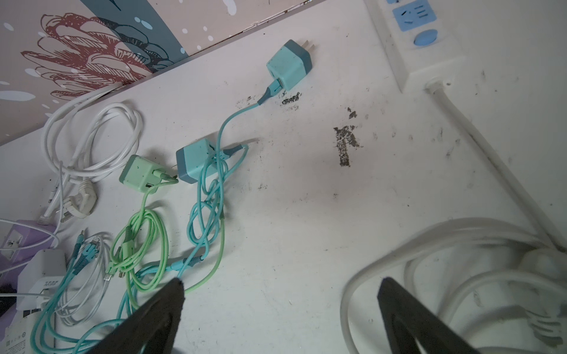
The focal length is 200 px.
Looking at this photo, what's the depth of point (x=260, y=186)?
23.8 centimeters

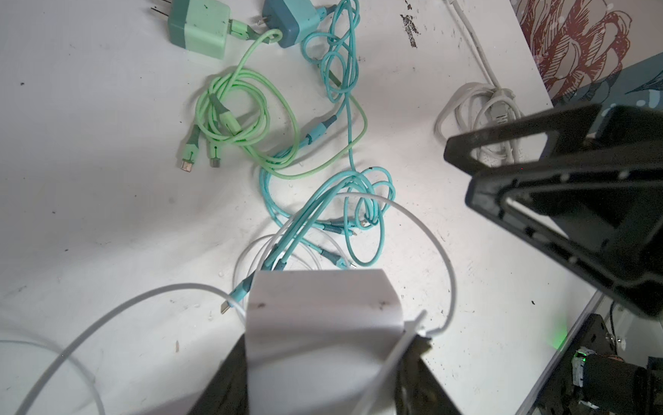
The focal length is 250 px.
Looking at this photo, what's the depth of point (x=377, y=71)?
31.8 centimeters

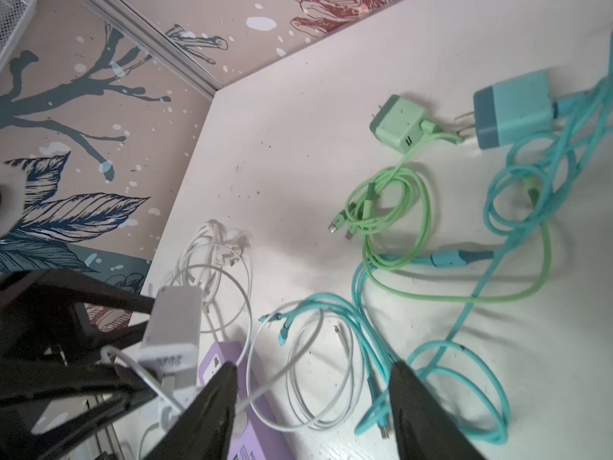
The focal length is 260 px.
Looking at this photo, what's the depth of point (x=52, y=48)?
50.7 centimeters

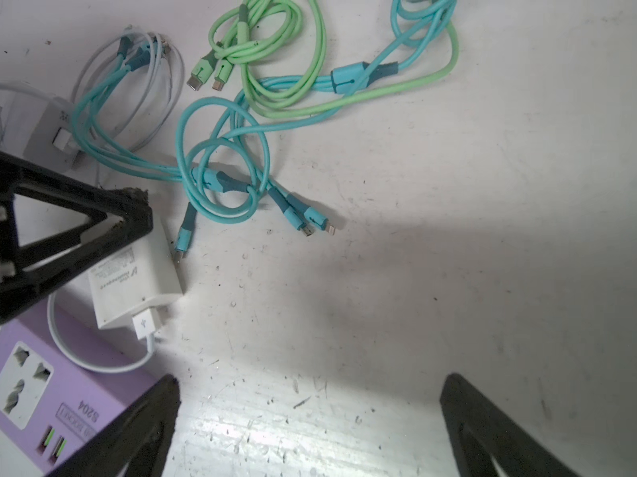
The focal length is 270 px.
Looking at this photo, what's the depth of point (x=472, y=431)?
8.0 centimeters

